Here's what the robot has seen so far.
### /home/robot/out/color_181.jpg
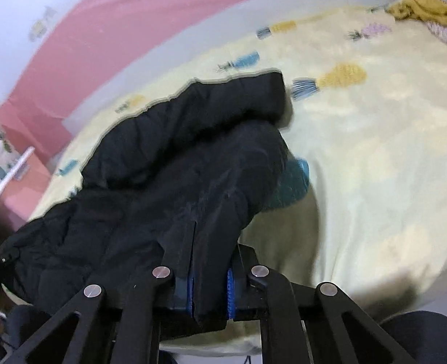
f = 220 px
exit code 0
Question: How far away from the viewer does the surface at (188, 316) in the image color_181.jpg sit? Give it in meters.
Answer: 0.067

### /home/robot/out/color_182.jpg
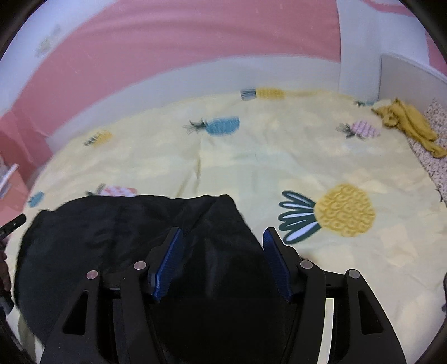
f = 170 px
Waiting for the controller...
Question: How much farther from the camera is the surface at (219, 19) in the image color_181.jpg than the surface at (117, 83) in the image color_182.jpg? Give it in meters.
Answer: 0.235

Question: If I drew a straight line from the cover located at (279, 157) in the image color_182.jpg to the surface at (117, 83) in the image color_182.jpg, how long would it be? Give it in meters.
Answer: 0.736

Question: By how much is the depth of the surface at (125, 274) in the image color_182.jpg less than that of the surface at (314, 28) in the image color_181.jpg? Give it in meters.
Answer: 0.592

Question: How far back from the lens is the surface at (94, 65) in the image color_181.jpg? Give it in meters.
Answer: 0.891

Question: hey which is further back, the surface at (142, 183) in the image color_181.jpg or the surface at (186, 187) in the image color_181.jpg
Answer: surface at (142, 183) in the image color_181.jpg

